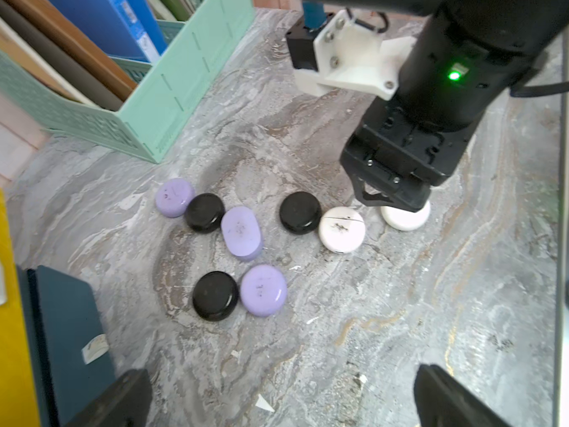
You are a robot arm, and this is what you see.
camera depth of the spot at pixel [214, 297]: 28.5 cm
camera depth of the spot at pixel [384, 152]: 18.6 cm
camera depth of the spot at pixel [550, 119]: 33.6 cm
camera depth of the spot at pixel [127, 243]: 35.1 cm
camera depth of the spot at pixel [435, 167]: 17.3 cm
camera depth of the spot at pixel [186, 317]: 30.1 cm
